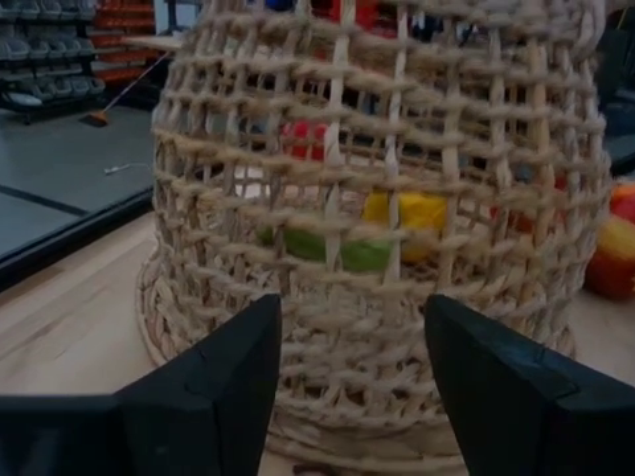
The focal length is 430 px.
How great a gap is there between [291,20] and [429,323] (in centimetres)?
16.3

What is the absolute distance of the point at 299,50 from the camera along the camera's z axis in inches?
8.15

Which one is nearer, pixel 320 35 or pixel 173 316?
pixel 320 35

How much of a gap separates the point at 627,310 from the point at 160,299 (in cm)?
43.4

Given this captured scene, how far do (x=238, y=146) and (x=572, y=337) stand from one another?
12.60 inches

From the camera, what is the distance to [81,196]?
2.469m

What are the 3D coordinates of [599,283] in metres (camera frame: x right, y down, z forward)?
(0.275, 0.045, 0.412)

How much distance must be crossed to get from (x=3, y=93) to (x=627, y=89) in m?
5.547

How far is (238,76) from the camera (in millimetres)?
213

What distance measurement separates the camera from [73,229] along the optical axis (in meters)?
0.417

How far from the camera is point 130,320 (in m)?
0.331

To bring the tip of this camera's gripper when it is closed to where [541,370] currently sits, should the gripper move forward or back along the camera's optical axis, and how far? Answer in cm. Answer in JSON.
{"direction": "back", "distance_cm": 4.3}

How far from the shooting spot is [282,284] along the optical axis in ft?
0.691

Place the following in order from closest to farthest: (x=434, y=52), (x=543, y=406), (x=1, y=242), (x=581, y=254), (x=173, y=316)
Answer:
(x=543, y=406)
(x=434, y=52)
(x=581, y=254)
(x=173, y=316)
(x=1, y=242)

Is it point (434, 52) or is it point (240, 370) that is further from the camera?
point (434, 52)

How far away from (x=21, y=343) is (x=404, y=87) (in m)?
0.305

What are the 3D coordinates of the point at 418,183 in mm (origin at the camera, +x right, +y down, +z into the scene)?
(45, -24, 189)

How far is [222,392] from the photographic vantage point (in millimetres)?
60

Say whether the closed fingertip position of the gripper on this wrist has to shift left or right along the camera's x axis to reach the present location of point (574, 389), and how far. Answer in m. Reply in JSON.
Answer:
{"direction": "right", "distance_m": 0.026}

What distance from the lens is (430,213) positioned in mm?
200

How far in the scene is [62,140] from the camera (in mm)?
3328

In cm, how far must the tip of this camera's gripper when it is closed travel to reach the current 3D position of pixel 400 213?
9.8

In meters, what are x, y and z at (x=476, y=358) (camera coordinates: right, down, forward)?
(0.030, 0.023, 0.079)

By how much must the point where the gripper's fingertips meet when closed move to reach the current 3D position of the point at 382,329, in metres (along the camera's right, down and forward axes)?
(0.020, 0.023, 0.092)

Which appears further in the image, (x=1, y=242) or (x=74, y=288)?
(x=1, y=242)

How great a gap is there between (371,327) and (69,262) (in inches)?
12.56

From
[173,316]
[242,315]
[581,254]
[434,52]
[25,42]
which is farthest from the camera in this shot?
[25,42]
